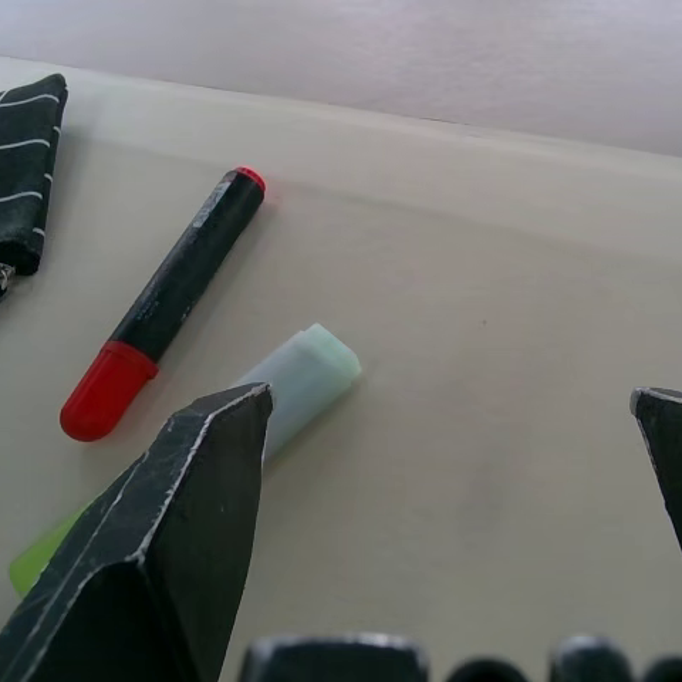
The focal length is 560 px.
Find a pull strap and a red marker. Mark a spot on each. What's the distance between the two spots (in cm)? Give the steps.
Pull strap: at (0, 273), depth ≈ 22.8 cm
Red marker: at (124, 365), depth ≈ 18.4 cm
Difference across the image ≈ 8.2 cm
Depth difference = 22.8 − 18.4 = 4.4 cm
Total distance = √(difference across the image² + depth difference²) = √(8.2² + 4.4²) = 9.3 cm
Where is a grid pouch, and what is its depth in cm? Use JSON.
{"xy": [13, 124], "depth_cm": 26.5}
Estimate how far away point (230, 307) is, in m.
0.20
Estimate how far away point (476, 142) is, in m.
0.23
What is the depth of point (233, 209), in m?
0.22
